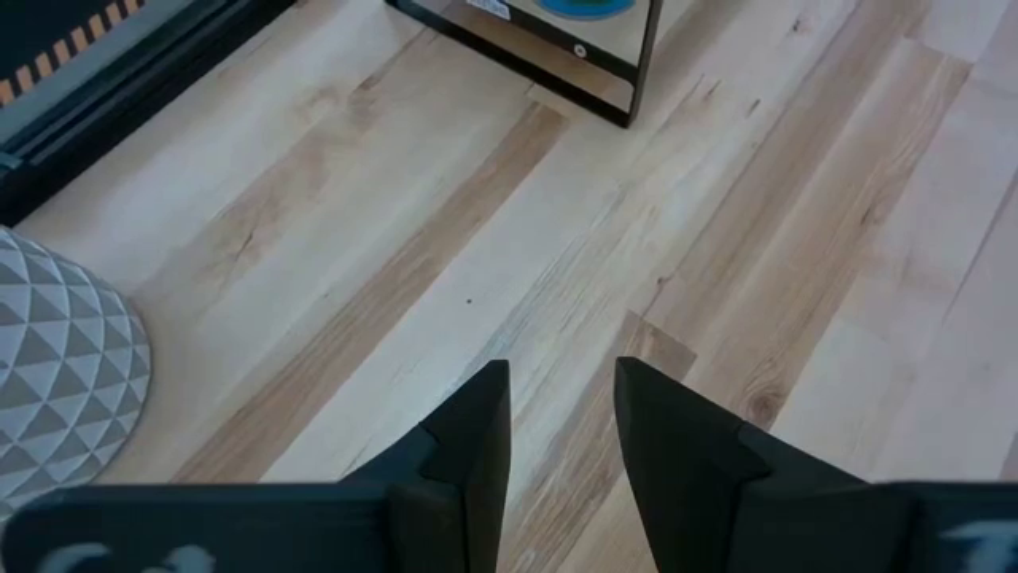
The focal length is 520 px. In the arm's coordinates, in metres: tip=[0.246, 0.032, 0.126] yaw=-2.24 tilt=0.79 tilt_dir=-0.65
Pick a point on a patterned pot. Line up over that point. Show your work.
Patterned pot: pixel (75, 360)
Going straight down, the gripper lands at: (541, 463)
Error right in the image ≈ -0.197 m
Error up in the image ≈ 0.035 m
Image right, in the arm's axes = (cos(yaw), sin(yaw)) = (cos(-2.24), sin(-2.24)) = (-0.620, -0.784)
Image up, in the arm's axes = (-sin(yaw), cos(yaw)) = (0.784, -0.620)
Move = error right * image right + error up * image up = -0.197 * (-0.620, -0.784) + 0.035 * (0.784, -0.620) = (0.150, 0.133) m
New position = tip + move = (0.246, 0.032) + (0.150, 0.133) = (0.396, 0.165) m
Length of the move = sqrt(0.150^2 + 0.133^2) = 0.200 m
Lined up already (within 0.02 m)? 0.200 >= 0.02, so no
